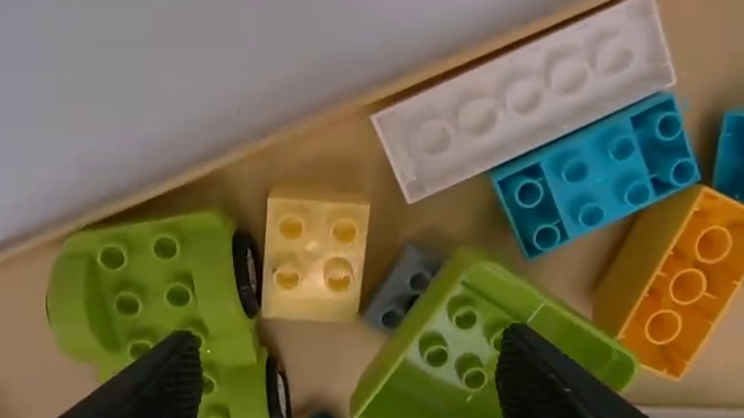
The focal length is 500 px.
Input: Which side of the green box block located at (423, 404), right or left in the camera view, faces away from the orange block located at (672, 279)?
Output: left
Input: Suppose the orange block located at (672, 279) is to be moved into the green box block located at (423, 404)'s column of the photo. Is the needed shift toward the right?
Output: no
